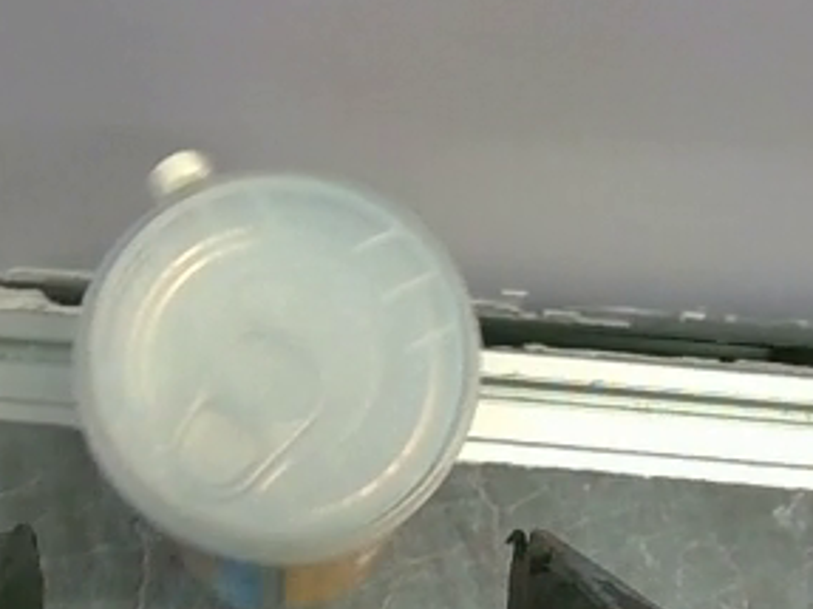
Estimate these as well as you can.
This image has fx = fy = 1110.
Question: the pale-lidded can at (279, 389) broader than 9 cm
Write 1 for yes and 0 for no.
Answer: 0

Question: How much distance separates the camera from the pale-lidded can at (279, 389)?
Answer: 17.7 cm

